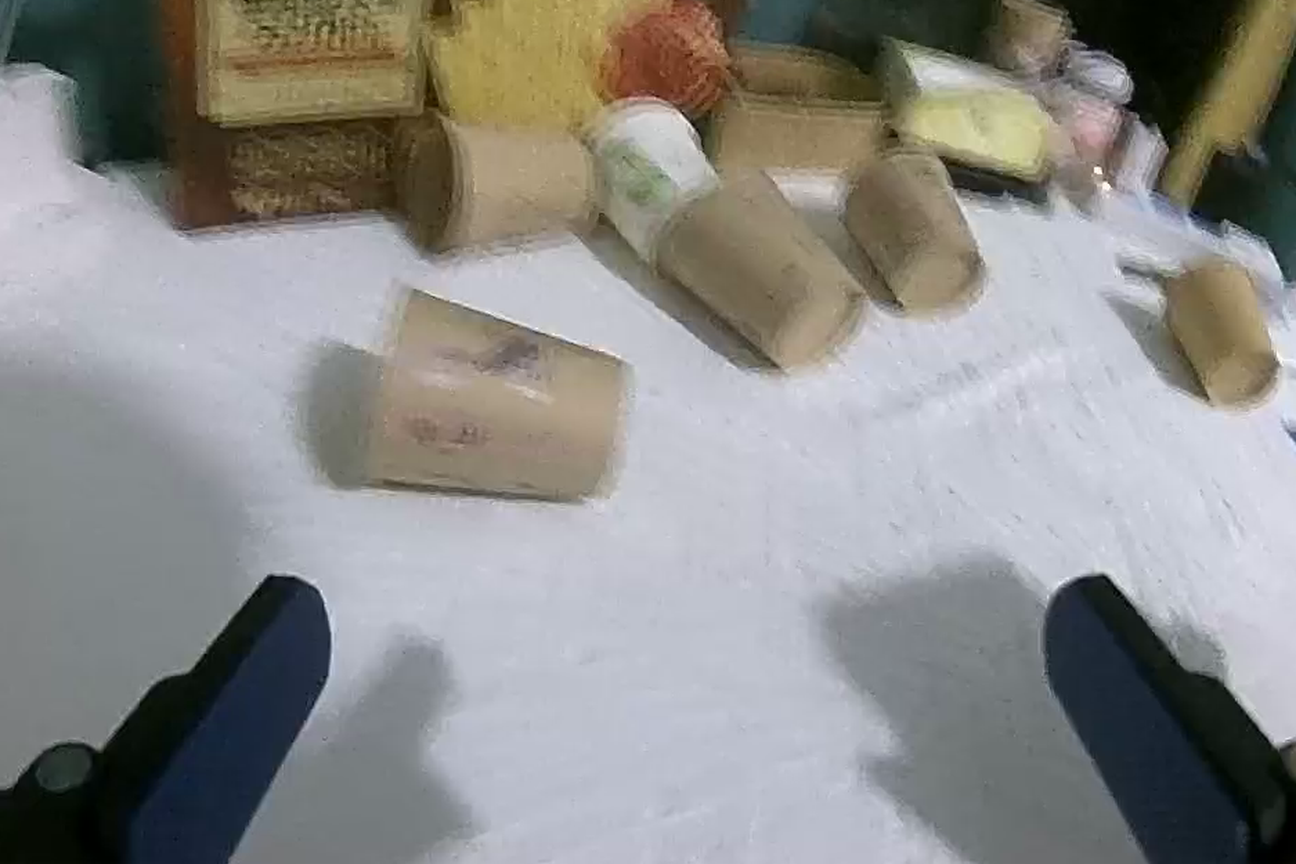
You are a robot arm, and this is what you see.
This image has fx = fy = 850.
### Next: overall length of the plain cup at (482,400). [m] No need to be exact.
Around 0.08 m, longest side.

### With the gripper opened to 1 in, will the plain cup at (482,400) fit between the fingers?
no

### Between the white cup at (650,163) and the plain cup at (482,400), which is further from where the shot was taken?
My answer is the white cup.

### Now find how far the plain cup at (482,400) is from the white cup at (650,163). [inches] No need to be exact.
~8 in

